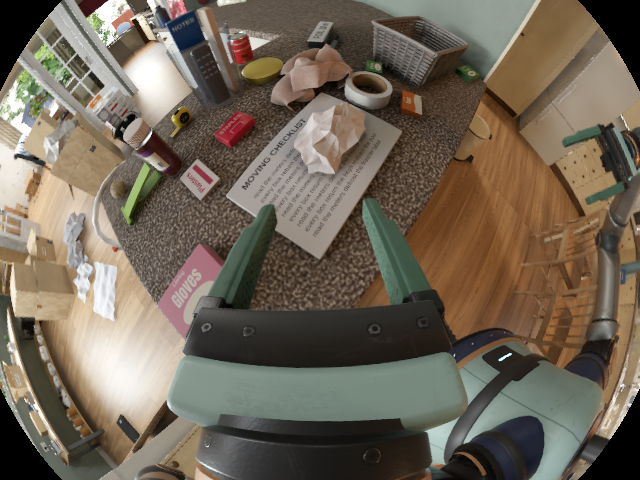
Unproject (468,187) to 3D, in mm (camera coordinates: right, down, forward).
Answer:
(1172, -414, 1358)

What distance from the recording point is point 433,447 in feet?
0.668

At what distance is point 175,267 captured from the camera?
0.329 meters

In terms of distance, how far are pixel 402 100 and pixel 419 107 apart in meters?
0.043

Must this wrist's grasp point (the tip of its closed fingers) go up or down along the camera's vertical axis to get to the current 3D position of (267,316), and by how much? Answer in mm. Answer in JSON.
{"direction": "down", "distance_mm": 47}

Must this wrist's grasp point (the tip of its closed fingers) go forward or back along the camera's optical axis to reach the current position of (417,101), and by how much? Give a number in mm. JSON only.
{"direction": "forward", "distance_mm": 225}

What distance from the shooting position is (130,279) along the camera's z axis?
3.927ft

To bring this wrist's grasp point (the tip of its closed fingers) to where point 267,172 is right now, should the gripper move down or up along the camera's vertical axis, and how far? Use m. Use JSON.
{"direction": "up", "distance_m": 0.095}

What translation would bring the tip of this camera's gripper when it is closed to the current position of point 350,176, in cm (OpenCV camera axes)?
(5.3, -8.6, 18.5)

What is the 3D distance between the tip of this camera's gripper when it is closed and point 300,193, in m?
0.188

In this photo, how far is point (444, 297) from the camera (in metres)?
1.196

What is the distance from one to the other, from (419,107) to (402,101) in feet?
0.139

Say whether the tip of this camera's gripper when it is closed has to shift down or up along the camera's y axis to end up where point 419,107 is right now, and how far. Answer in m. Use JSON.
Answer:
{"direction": "up", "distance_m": 0.283}

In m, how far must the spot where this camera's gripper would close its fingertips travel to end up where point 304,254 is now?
0.177

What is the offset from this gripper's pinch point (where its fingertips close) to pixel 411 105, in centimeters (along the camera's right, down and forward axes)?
(21.0, -28.5, 22.1)

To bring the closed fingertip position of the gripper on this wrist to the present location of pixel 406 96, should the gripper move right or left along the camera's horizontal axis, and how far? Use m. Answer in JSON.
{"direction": "right", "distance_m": 0.205}

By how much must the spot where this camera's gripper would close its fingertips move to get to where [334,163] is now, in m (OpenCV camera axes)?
(0.024, -0.101, 0.163)

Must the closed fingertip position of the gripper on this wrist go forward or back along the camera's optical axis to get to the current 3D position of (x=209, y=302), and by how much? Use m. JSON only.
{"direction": "back", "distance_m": 0.090}

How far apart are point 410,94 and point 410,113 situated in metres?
0.066

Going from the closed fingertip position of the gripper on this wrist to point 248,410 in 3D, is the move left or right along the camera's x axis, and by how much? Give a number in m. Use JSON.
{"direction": "left", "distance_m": 0.016}
